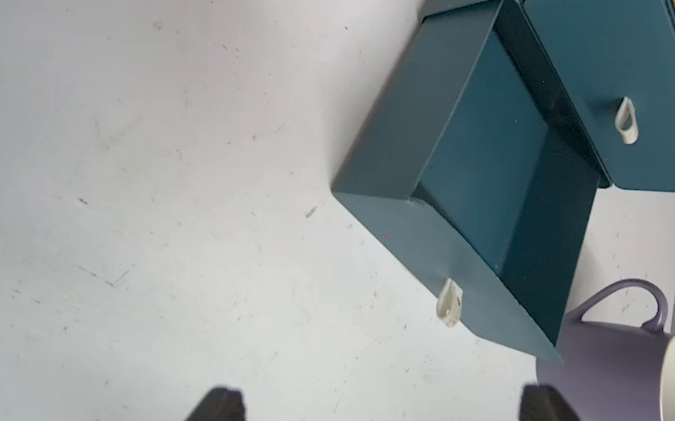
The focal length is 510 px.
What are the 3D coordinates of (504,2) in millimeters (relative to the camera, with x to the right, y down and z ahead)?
(101, -118, 285)

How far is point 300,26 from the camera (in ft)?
0.879

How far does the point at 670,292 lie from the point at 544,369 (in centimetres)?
43.5

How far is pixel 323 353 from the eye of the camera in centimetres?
29.7

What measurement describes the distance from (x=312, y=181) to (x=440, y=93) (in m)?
0.084

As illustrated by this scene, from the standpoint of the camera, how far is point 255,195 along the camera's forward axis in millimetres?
258

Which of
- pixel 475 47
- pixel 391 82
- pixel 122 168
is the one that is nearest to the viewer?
pixel 122 168

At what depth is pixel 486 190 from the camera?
39.0 centimetres

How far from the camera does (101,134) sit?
20.9cm

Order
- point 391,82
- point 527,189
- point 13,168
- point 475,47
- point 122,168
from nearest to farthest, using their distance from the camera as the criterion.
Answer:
point 13,168 → point 122,168 → point 475,47 → point 391,82 → point 527,189

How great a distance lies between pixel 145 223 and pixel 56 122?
0.166 ft

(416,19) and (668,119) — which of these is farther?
(416,19)

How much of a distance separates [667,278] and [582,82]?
1.875 ft

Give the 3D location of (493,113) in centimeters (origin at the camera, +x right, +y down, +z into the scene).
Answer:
(12.5, -7.3, 38.9)

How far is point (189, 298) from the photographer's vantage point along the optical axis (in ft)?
0.791

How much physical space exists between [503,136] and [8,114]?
331mm

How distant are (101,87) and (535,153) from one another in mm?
353

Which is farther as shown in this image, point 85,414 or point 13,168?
point 85,414

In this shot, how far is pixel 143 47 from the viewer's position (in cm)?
21.6

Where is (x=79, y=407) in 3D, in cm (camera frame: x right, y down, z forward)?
(-9.5, 6.6, 21.6)

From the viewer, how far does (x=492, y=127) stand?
0.388 meters

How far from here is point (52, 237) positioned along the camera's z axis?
20.3 cm

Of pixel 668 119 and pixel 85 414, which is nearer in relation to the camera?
pixel 85 414
